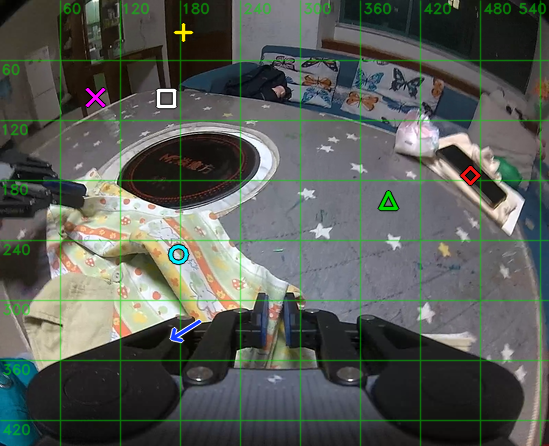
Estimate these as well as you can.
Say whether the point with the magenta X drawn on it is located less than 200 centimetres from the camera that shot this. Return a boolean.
false
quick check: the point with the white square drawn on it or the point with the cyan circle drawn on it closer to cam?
point with the cyan circle drawn on it
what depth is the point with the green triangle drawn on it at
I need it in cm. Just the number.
33.0
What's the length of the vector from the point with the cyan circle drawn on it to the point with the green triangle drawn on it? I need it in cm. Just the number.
27.9
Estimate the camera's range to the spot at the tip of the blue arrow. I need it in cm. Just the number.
7.2
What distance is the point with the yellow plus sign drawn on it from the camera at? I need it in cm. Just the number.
185.6
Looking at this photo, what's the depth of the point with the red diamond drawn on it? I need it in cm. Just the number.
36.4
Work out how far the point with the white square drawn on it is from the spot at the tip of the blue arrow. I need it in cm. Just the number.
80.2
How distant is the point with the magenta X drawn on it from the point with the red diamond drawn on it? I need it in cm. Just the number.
476.5
